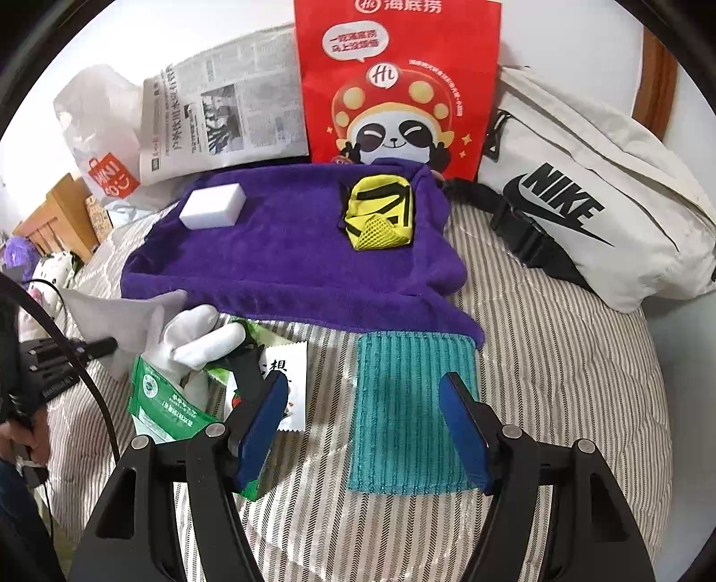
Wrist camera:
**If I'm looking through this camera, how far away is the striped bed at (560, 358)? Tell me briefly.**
0.198 metres.

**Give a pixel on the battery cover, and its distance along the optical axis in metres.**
I can't find the battery cover in this picture.

